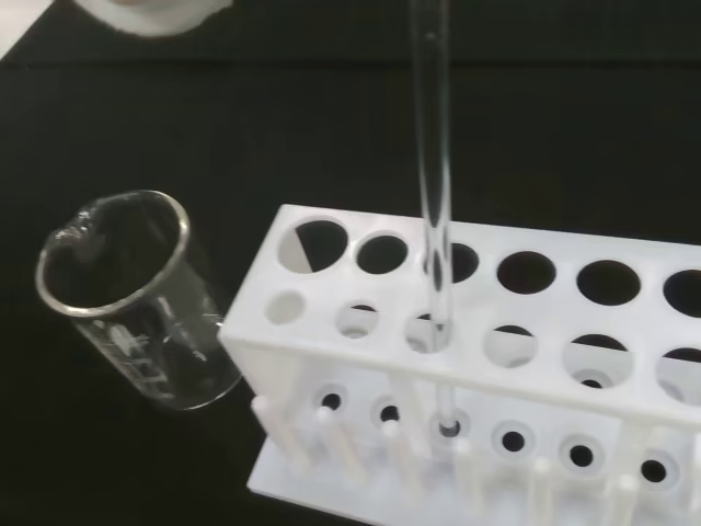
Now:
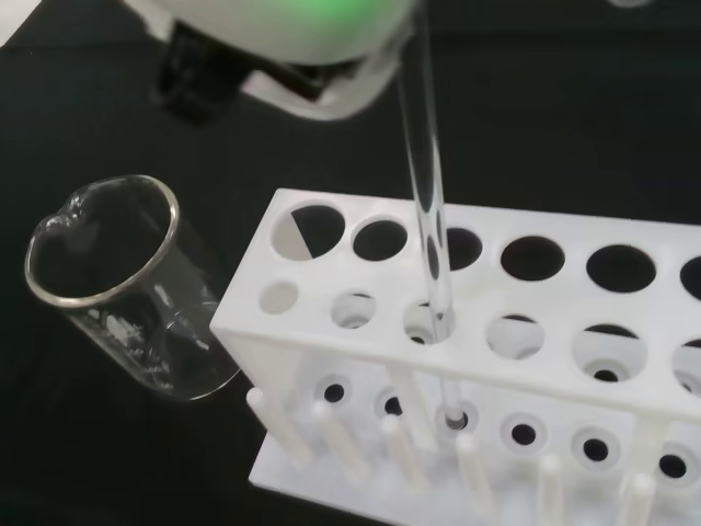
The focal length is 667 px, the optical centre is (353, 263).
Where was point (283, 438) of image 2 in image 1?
[283, 445]
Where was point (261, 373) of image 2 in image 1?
[264, 382]
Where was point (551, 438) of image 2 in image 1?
[539, 445]
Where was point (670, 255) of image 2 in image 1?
[654, 271]
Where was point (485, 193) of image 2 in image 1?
[475, 211]
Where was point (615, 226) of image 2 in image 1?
[603, 243]
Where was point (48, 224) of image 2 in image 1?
[58, 236]
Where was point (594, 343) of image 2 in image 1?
[581, 354]
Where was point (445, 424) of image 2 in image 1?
[438, 432]
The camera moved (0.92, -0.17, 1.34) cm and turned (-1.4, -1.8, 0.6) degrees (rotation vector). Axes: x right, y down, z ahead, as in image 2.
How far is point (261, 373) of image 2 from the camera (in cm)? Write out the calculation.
In image 1: (264, 382)
Lens distortion: small
Corrected for the turn = (264, 382) rotated by (1.4, 1.8, -0.6) degrees = (287, 366)
Disparity in x = 287 - 261 = 26 px
Pixels from centre = 287 - 353 = -66 px
Depth = (focal length × move right - pixels from centre × move ahead) / disparity = (667 × 0.92 - (-66) × 1.34) / 26 = (613.64 - (-88.44)) / 26 = 702.08 / 26 = 27.0 cm
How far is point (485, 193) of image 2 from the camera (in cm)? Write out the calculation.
In image 1: (475, 211)
Lens distortion: small
Corrected for the turn = (475, 211) rotated by (1.4, 1.8, -0.6) degrees = (496, 193)
Disparity in x = 496 - 485 = 11 px
Pixels from centre = 496 - 353 = 143 px
Depth = (focal length × move right - pixels from centre × move ahead) / disparity = (667 × 0.92 - 143 × 1.34) / 11 = (613.64 - 191.62) / 11 = 422.02 / 11 = 38.4 cm
